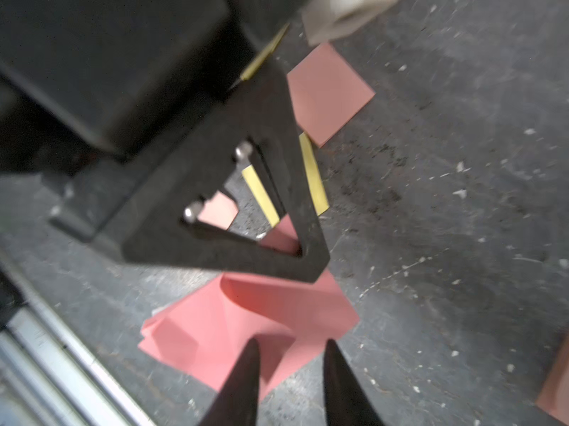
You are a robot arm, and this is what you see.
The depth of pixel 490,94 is 0.234 m.
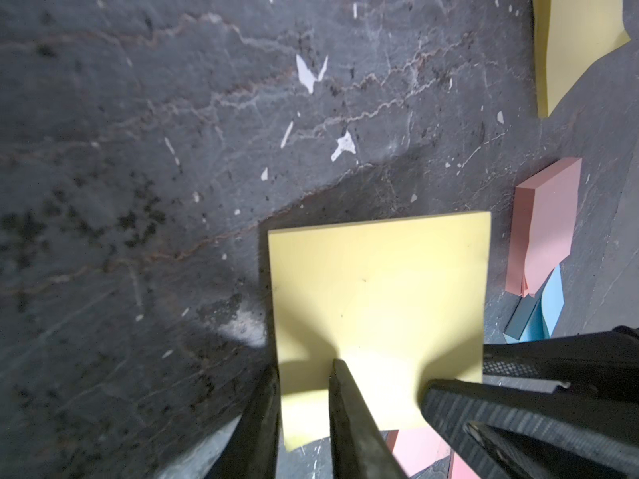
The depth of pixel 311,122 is 0.078 m.
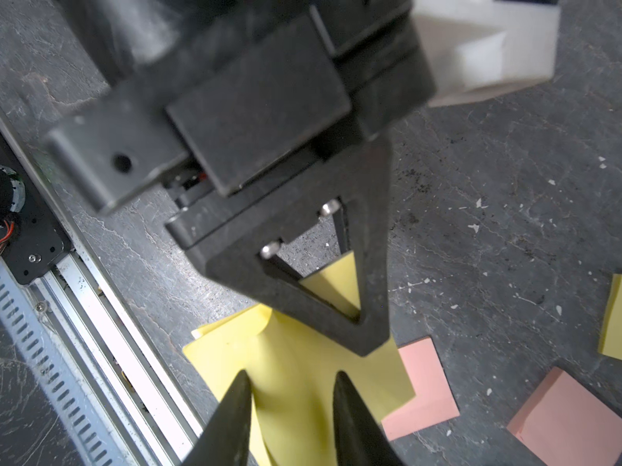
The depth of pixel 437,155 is 0.293 m.
